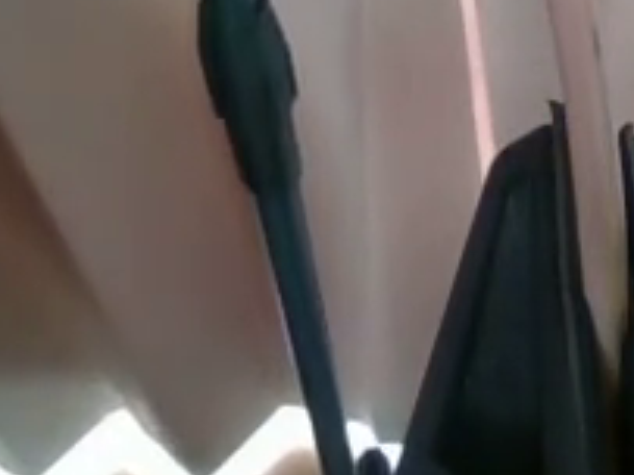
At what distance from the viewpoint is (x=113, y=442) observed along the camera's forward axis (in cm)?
107.3

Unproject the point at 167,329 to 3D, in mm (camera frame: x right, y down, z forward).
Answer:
(-115, 74, 855)

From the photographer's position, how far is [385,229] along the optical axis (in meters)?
0.841

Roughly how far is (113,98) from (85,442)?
0.535 metres

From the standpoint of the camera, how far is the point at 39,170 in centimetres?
65.5

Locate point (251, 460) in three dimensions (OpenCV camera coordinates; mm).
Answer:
(-60, 224, 1052)

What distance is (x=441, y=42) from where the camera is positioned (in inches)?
26.95

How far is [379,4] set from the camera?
64.6cm

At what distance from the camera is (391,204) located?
2.663 ft

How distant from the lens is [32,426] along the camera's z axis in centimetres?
104.0

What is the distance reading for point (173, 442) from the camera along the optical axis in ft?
3.278

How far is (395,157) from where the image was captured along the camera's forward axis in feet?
2.504

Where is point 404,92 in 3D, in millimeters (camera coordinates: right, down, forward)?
(63, -102, 714)
